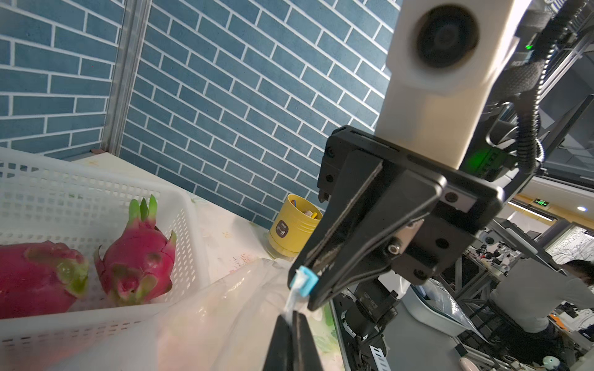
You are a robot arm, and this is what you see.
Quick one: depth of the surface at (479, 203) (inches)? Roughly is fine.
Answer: approximately 4 inches
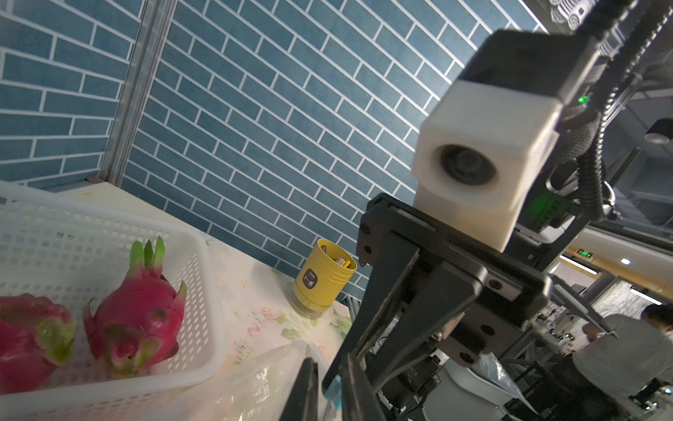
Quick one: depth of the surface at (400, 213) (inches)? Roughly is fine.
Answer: approximately 5 inches
